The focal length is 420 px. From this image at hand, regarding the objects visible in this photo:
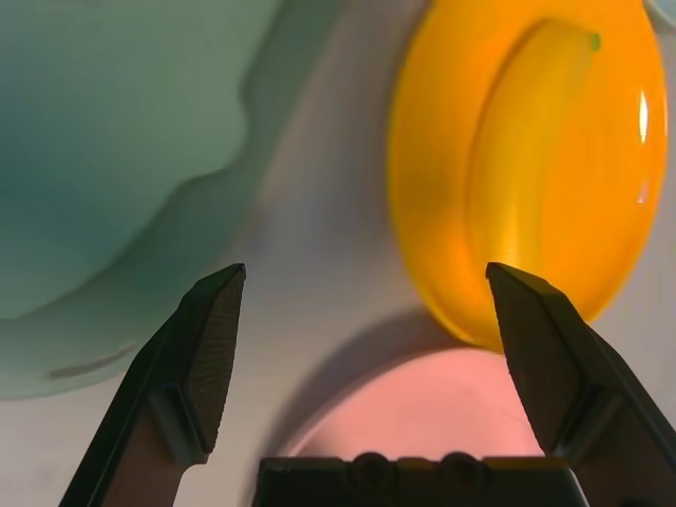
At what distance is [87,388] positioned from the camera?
148mm

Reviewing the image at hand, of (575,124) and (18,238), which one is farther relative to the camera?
(575,124)

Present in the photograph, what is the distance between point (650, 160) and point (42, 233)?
0.308 meters

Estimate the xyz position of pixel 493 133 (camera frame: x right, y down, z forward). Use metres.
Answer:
(0.077, -0.056, 0.196)

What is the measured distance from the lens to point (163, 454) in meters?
0.080

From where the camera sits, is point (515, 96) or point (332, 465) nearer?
point (332, 465)

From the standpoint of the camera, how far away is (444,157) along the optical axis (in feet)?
0.610

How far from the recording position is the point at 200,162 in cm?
14.8

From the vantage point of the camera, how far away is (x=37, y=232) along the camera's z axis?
0.131 meters

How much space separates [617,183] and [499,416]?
15.2 cm

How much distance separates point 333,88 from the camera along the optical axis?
16.4cm

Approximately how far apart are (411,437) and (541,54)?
0.202 meters

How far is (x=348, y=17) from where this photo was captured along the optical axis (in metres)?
0.160

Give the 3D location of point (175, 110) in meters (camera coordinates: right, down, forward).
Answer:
(-0.053, -0.048, 0.141)

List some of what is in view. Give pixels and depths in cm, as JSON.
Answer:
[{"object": "yellow plate", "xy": [623, 210], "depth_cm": 24.6}, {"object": "pink plate", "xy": [423, 416], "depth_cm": 21.7}]

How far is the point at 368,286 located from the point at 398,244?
0.94 inches

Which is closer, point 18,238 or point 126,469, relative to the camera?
point 126,469

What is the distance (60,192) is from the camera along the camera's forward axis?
5.18 inches
